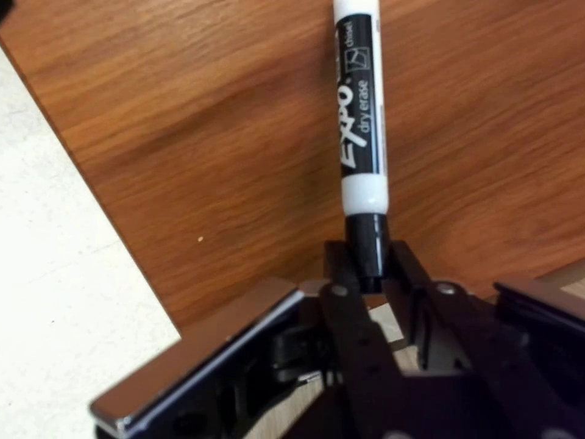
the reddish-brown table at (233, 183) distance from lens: 217mm
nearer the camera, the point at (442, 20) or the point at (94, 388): the point at (442, 20)
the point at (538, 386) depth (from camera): 79mm
